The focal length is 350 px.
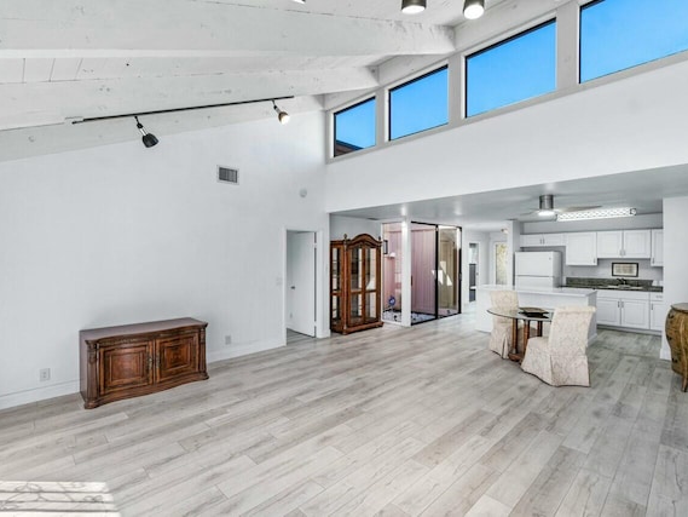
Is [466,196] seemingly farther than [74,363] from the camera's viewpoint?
Yes

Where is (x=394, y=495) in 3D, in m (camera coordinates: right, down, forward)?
(0.32, 1.51, 2.23)

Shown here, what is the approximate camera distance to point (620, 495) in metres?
2.21

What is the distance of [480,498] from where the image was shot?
2.19m

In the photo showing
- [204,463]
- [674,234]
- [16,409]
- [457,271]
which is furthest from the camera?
[457,271]

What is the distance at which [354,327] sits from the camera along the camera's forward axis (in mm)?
6905

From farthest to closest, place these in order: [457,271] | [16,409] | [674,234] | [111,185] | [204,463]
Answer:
[457,271]
[674,234]
[111,185]
[16,409]
[204,463]

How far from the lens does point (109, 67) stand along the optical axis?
2579 mm

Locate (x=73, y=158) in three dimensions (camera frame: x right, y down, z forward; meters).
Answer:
(-3.02, -1.12, 3.92)

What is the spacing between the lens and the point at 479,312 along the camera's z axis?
273 inches

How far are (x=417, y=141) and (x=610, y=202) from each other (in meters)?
3.18

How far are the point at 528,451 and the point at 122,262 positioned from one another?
15.2ft

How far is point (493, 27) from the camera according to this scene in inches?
169

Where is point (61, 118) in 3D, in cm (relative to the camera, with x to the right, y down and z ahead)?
(-248, -123, 308)

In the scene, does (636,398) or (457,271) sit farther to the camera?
(457,271)

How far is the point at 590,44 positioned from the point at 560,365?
353 cm

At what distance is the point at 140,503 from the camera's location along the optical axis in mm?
2166

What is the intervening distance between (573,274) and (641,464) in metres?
6.21

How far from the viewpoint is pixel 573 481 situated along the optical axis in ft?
7.72

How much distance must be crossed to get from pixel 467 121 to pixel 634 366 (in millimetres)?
4010

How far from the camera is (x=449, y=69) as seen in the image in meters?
4.75

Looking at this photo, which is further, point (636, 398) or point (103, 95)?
point (636, 398)

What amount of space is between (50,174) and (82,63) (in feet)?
6.43
